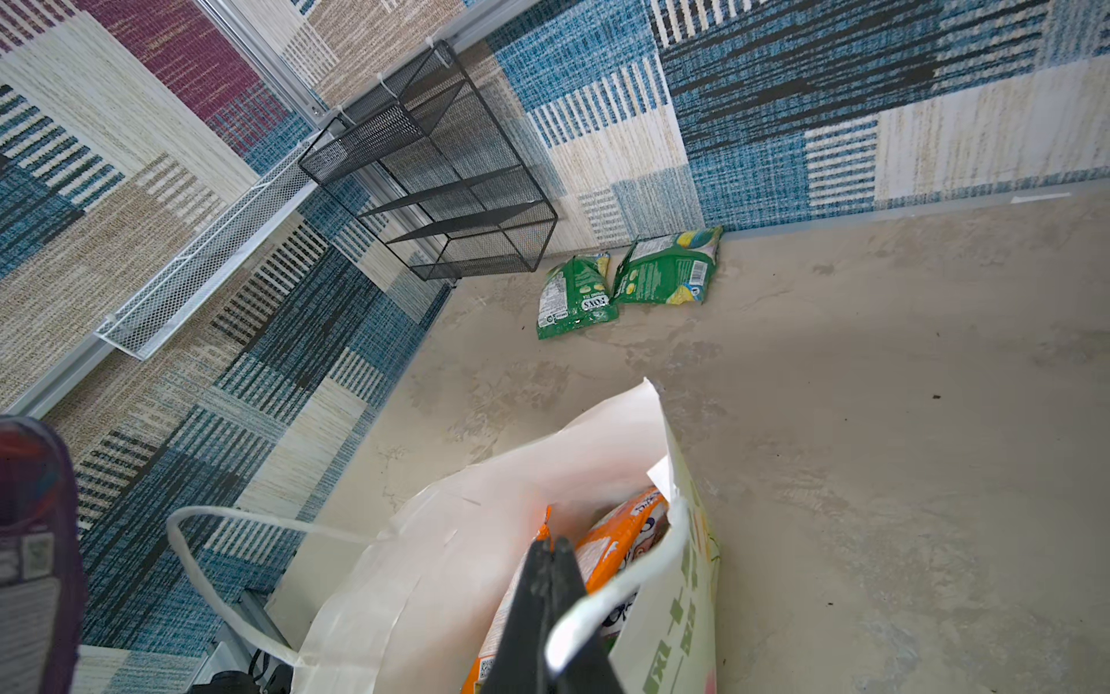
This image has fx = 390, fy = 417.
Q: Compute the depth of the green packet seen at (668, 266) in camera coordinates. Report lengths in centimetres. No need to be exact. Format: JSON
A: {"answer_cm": 56}
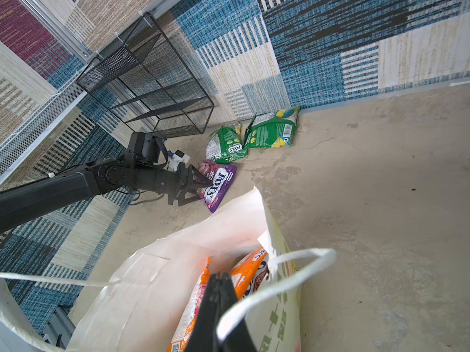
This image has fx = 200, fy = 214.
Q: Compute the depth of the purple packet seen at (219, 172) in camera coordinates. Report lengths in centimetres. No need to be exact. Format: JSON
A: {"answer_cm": 57}
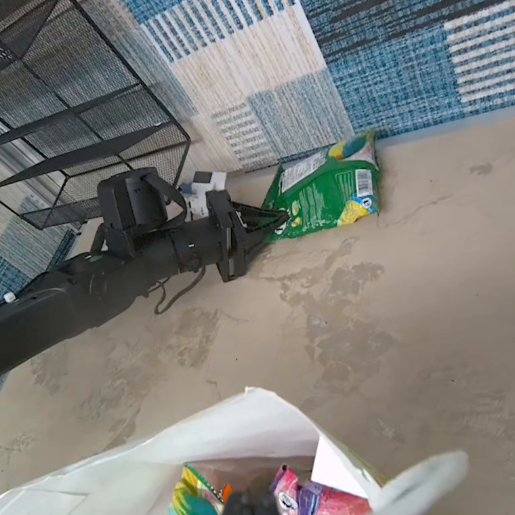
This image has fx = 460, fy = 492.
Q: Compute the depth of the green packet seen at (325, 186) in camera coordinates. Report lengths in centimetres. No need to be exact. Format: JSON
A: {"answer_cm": 58}
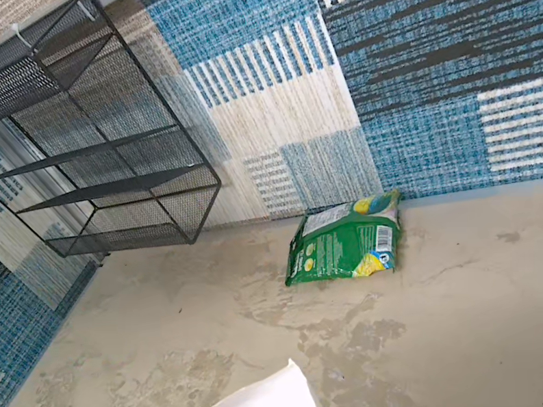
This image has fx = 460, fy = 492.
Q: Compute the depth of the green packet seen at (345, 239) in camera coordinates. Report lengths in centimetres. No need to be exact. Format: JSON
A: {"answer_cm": 59}
